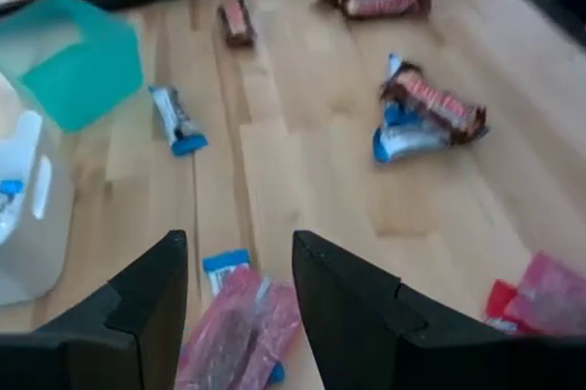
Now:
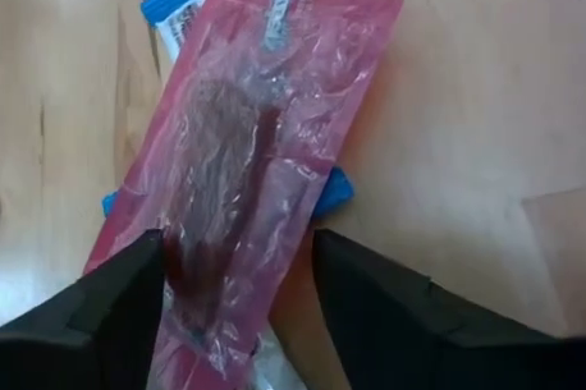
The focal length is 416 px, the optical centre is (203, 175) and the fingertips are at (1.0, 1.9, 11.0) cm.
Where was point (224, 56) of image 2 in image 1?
[237, 301]
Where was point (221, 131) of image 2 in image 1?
[232, 334]
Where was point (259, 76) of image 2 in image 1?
[252, 314]
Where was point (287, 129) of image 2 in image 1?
[261, 340]
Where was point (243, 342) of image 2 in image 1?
out of view
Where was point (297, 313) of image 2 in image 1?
out of view
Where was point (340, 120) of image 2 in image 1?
[283, 341]
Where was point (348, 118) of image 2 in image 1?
[286, 341]
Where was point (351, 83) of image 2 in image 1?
[288, 327]
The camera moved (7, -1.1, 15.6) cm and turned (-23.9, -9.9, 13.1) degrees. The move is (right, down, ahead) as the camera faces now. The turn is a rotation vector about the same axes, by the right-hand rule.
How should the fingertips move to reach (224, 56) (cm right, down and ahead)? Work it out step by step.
Same point in image 1: (237, 301)
Lens distortion: small
Without the rotation = (237, 301) rotated by (23.9, 9.9, -13.1) degrees = (317, 106)
Shift in x = 317 − 224 = 93 px
Pixels from centre = 317 − 203 = 114 px
Depth = (focal length × move right − pixels from centre × move ahead) ÷ shift = (416 × 7 − 114 × 15.6) ÷ 93 = (2912 − 1778.4) ÷ 93 = 1133.6 ÷ 93 = 12.2 cm
Right of the camera = (x − centre x) × depth ÷ focal length = (224 − 203) × 12.2 ÷ 416 = 0.6 cm
Down from the camera = (y − centre y) × depth ÷ focal length = (56 − 175) × 12.2 ÷ 416 = -3.5 cm
From the fingertips = (right, down, depth) − fingertips = (0.6, -3.5, 12.2) − (1.0, 1.9, 11.0) = (-0.4, -5.4, 1.2) cm
Between the fingers? no
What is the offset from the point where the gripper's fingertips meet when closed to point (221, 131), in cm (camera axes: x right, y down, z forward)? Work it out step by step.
Same point in image 1: (232, 334)
Lens distortion: small
Without the rotation = (232, 334) rotated by (23.9, 9.9, -13.1) degrees = (317, 138)
Shift in x = 317 − 221 = 96 px
Pixels from centre = 317 − 203 = 114 px
Depth = (focal length × move right − pixels from centre × move ahead) ÷ shift = (416 × 7 − 114 × 15.6) ÷ 96 = (2912 − 1778.4) ÷ 96 = 1133.6 ÷ 96 = 11.8 cm
Right of the camera = (x − centre x) × depth ÷ focal length = (221 − 203) × 11.8 ÷ 416 = 0.5 cm
Down from the camera = (y − centre y) × depth ÷ focal length = (131 − 175) × 11.8 ÷ 416 = -1.2 cm
From the fingertips = (right, down, depth) − fingertips = (0.5, -1.2, 11.8) − (1.0, 1.9, 11.0) = (-0.5, -3.1, 0.8) cm
Between the fingers? no
